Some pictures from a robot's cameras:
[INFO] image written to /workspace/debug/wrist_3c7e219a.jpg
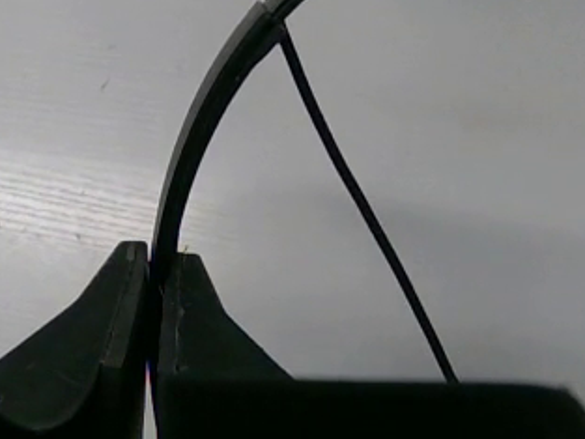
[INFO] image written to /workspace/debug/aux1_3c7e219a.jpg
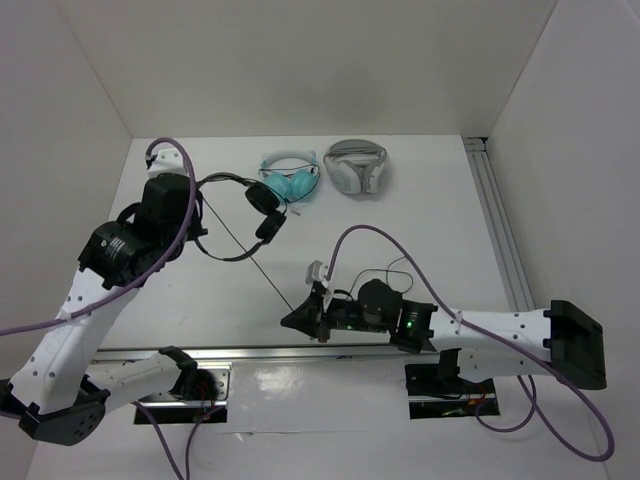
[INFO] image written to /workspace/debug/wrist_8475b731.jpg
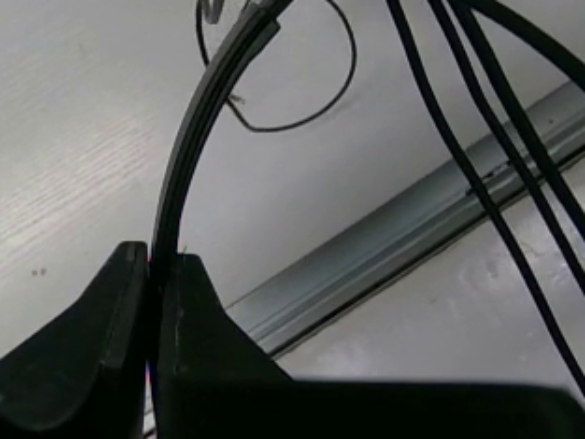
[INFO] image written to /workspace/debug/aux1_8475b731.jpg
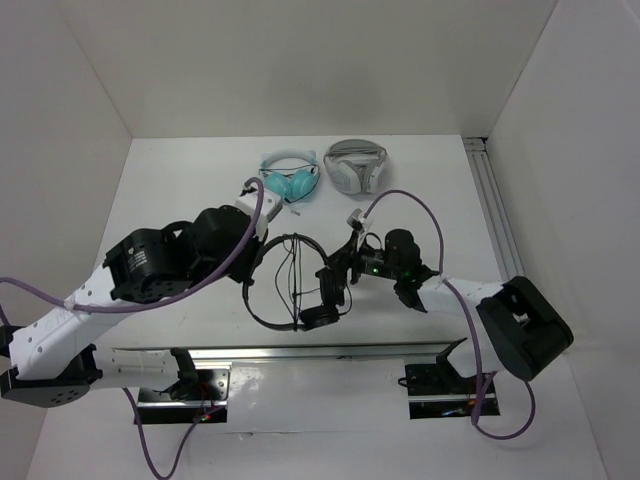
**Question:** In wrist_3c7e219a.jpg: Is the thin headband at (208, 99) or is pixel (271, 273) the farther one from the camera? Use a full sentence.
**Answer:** Depth comparison of the thin headband at (208, 99) and pixel (271, 273): the farther is pixel (271, 273).

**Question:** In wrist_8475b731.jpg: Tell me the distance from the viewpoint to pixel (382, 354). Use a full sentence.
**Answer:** The camera depth at pixel (382, 354) is 46.9 cm.

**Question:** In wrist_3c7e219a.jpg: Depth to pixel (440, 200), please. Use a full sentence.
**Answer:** The camera sees pixel (440, 200) at a depth of 47.9 cm.

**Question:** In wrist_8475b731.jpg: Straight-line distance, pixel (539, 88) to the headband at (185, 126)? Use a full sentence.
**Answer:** The actual distance between pixel (539, 88) and the headband at (185, 126) is close to 39.3 cm.

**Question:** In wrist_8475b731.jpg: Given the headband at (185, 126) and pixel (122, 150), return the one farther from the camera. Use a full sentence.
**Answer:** Of the headband at (185, 126) and pixel (122, 150), the more distant from the viewpoint is pixel (122, 150).

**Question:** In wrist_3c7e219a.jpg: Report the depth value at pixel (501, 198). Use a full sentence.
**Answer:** The distance between the lens and pixel (501, 198) is 48.5 cm.

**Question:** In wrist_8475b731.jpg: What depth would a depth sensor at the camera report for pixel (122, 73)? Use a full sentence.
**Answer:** Relative to the camera, pixel (122, 73) sits at a depth of 44.3 cm.

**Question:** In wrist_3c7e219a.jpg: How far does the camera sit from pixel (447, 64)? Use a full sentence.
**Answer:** Pixel (447, 64) appears at a camera distance of 48.7 cm.

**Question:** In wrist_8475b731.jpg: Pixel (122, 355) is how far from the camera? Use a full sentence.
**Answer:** Measured from the camera, pixel (122, 355) is 9.0 cm away.

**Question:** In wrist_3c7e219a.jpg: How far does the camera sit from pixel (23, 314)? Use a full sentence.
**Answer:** The camera sees pixel (23, 314) at a depth of 43.7 cm.

